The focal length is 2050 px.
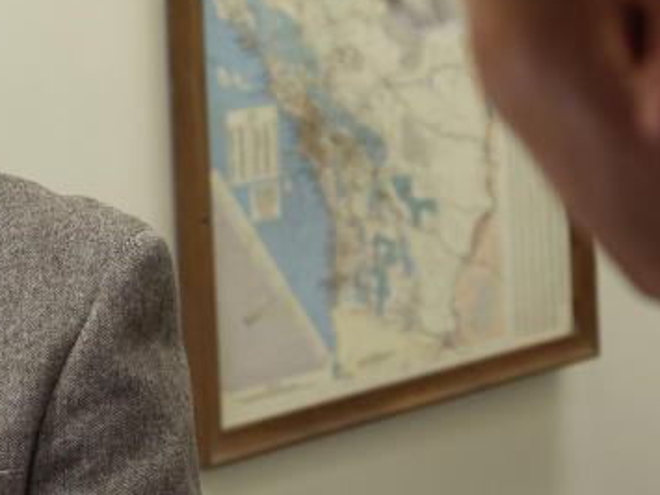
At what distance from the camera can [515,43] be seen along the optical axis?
81 cm

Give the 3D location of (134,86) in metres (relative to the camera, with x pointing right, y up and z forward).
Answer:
(-0.30, 0.25, 3.18)

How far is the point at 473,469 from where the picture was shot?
3.89 metres

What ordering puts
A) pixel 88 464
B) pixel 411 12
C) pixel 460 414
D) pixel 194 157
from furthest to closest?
pixel 460 414, pixel 194 157, pixel 88 464, pixel 411 12

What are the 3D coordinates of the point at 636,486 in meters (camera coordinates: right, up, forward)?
(0.64, -0.50, 4.34)

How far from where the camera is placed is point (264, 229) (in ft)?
11.0

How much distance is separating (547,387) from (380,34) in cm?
88

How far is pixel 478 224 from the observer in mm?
3797

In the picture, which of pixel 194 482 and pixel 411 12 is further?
pixel 194 482

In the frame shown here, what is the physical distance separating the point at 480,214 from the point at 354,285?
14.6 inches

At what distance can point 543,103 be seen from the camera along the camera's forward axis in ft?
2.68

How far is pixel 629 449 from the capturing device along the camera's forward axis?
4.30 metres

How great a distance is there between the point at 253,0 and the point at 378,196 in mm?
462

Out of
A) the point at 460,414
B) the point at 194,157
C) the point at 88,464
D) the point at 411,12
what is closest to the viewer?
the point at 411,12

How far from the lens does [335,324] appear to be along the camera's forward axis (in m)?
3.50

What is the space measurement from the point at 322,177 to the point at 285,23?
276mm

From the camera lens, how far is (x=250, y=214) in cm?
332

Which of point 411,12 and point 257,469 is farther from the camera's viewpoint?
point 257,469

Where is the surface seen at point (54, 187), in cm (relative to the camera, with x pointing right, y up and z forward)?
(-41, 9, 304)

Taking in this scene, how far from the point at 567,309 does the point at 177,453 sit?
7.40 ft

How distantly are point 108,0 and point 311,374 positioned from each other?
73 centimetres

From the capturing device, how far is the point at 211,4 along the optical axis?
3.23 meters

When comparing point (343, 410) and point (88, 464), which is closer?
point (88, 464)
